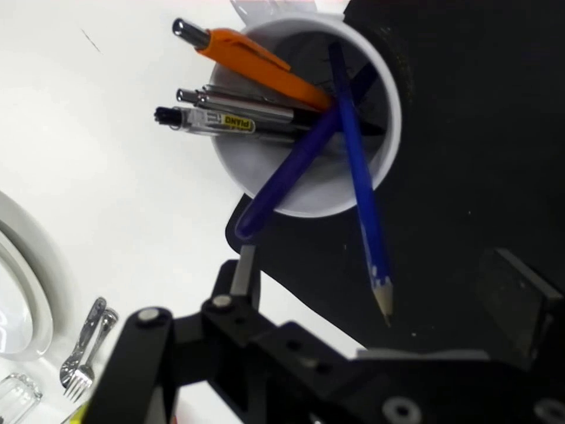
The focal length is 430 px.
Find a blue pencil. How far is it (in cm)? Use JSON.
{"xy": [378, 264], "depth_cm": 15.6}
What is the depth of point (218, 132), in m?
0.18
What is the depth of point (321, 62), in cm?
25.6
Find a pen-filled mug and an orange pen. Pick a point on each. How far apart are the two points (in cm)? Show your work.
Pen-filled mug: at (246, 153), depth ≈ 21.3 cm
Orange pen: at (223, 45), depth ≈ 16.2 cm
Difference in the image plane ≈ 3.4 cm
Depth difference = 21.3 − 16.2 = 5.1 cm
Total distance = √(difference in the image plane² + depth difference²) = √(3.4² + 5.1²) = 6.1 cm
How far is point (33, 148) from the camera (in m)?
0.40
